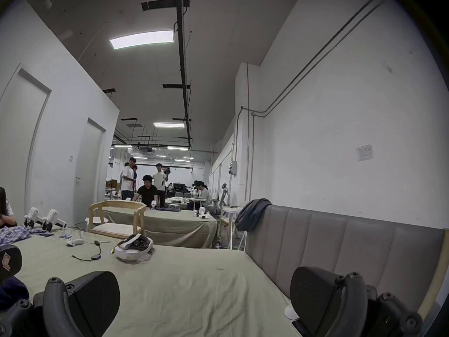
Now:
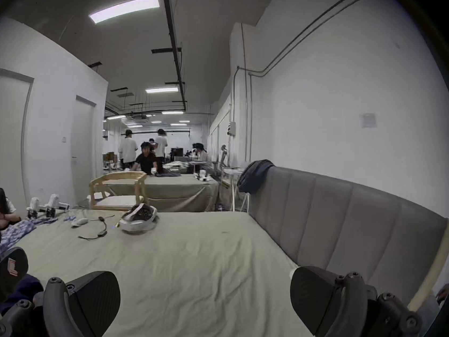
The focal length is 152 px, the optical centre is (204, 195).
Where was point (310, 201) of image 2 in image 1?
[306, 237]
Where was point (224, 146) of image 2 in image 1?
[225, 185]
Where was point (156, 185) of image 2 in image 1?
[155, 218]
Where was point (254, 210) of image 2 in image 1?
[251, 248]
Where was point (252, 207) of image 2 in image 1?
[249, 245]
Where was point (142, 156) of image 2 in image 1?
[143, 188]
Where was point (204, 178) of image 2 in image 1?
[204, 215]
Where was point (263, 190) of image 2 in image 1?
[260, 228]
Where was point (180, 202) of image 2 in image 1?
[177, 237]
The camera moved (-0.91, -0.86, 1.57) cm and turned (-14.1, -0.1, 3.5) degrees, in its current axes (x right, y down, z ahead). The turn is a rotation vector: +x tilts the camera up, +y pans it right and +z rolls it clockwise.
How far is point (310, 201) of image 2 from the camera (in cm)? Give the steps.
Same point in image 1: (306, 237)
Lens distortion: too large to triangulate
Estimated depth: about 47.3 cm
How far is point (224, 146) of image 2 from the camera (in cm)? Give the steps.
Same point in image 1: (225, 185)
Lens distortion: small
With the camera's turn undone = (225, 185) rotated by (14.1, 0.1, -3.5) degrees = (224, 145)
Parallax in y = 145 - 146 = -1 px, too small to triangulate
Estimated depth: about 404.5 cm
